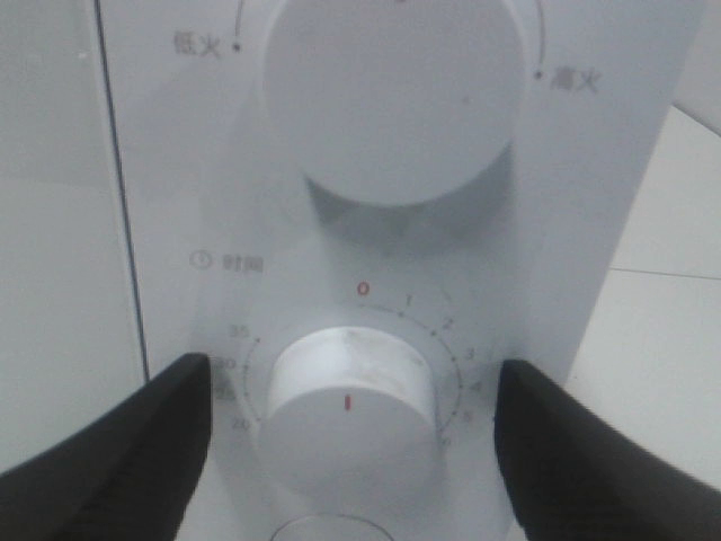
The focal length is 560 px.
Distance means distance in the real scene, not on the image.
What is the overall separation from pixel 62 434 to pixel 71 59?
0.293ft

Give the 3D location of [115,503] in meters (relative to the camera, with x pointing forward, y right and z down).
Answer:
(0.071, -0.031, 0.032)

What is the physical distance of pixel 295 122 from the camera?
0.08 metres

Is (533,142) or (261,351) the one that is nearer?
(533,142)

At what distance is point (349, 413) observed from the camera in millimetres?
106

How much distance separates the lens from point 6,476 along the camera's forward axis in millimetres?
71

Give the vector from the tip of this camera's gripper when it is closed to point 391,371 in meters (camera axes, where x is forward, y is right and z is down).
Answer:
(-0.012, 0.005, -0.008)

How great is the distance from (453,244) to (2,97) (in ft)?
0.27

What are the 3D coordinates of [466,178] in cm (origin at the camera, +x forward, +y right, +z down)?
(8.3, 1.5, -1.0)

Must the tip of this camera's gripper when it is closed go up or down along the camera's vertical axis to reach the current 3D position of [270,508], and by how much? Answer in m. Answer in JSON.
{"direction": "down", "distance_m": 0.036}

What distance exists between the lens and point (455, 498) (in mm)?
143

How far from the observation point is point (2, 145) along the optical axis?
0.323 feet

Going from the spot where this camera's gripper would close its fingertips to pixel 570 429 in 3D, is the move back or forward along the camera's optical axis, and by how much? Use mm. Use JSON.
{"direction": "back", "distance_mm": 29}

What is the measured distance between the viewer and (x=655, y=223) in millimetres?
473

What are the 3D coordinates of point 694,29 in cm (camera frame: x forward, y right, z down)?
(8.8, 5.1, -3.4)

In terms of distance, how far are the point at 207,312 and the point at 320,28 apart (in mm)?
64

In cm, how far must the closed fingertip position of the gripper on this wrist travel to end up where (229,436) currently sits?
3.4

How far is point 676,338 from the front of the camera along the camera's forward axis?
13.33 inches

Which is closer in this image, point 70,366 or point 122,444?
point 122,444

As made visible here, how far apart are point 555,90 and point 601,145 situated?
0.01 m

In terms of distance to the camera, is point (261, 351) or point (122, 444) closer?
point (122, 444)

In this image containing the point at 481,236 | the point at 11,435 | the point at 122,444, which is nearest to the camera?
the point at 122,444

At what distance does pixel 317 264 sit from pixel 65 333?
0.06 meters

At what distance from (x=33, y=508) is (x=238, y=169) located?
5.7 cm

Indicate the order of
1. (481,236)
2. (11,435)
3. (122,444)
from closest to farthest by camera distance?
(122,444) → (481,236) → (11,435)

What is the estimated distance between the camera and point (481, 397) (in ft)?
0.41

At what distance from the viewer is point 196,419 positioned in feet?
0.35
